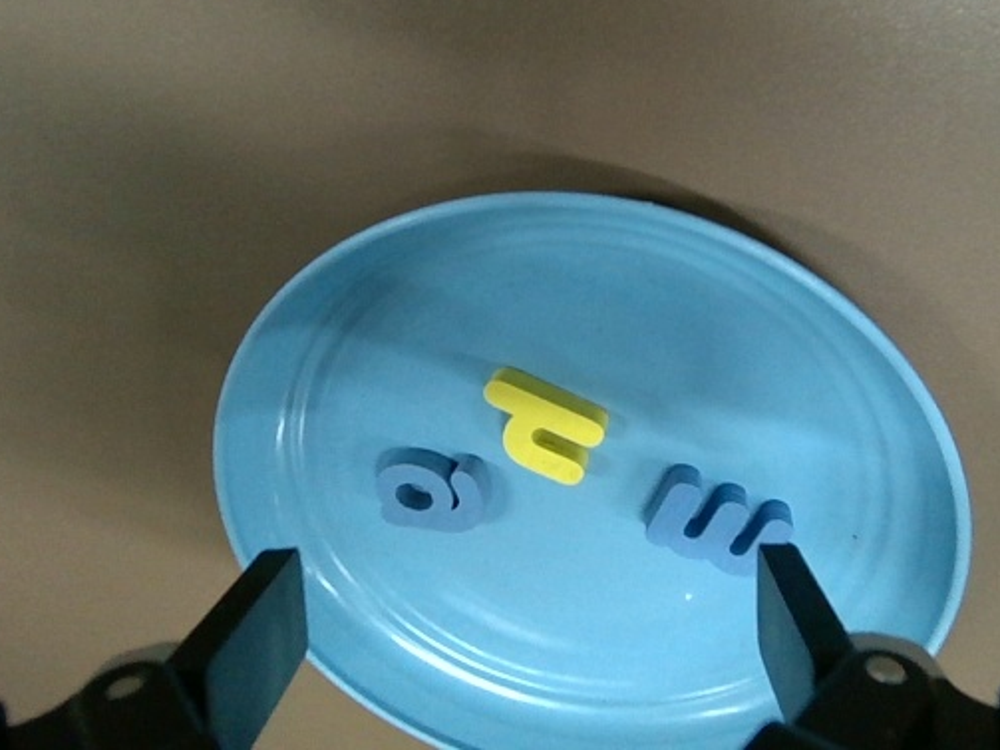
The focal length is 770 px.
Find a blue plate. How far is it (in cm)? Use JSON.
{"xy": [531, 629], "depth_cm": 24.2}
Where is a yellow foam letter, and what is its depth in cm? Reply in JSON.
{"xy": [553, 426], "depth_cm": 20.1}
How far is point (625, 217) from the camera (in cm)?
17.1
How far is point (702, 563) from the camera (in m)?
0.22
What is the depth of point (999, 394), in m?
0.19
